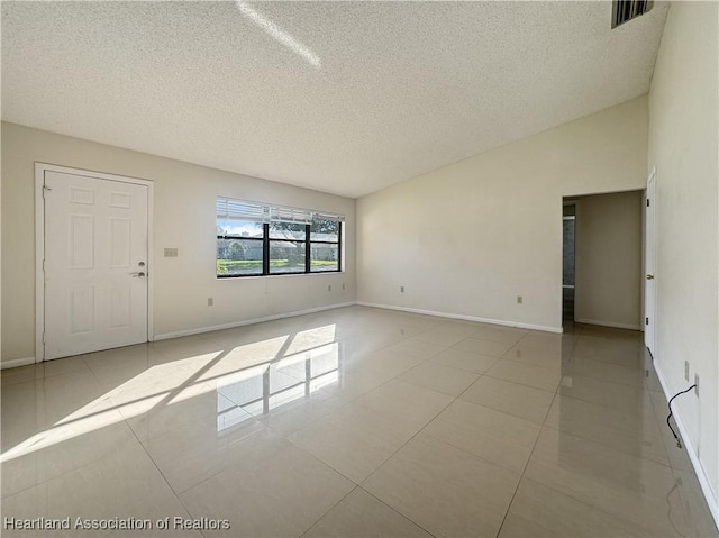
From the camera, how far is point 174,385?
271 cm

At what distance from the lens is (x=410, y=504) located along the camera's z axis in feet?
4.62

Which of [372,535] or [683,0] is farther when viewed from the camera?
[683,0]

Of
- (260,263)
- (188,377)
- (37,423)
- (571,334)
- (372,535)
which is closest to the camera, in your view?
(372,535)

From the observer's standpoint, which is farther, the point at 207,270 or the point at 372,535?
the point at 207,270

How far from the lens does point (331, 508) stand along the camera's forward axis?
1393 mm

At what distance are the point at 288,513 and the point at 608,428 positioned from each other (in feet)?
6.88

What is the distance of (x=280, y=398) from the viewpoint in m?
2.49

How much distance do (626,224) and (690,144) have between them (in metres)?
3.60

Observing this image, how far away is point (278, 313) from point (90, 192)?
3.14 meters

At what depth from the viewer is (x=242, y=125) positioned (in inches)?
139

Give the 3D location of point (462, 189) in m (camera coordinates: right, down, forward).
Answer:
(1.85, -1.44, 5.48)

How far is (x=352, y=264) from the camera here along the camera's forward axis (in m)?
7.12

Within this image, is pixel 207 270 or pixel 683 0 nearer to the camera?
pixel 683 0

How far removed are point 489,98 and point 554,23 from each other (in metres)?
1.01

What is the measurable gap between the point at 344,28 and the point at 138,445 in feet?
10.7

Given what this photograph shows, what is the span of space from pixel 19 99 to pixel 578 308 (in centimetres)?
773

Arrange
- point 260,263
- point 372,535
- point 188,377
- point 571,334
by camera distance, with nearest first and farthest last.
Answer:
point 372,535, point 188,377, point 571,334, point 260,263

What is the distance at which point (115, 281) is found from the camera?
149 inches

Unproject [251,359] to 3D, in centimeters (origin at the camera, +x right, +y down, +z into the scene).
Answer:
(-121, 102, 339)

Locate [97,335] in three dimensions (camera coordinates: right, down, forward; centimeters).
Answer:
(-316, 80, 366)

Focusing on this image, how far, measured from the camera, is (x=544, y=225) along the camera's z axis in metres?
4.68

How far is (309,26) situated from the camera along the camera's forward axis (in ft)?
7.61
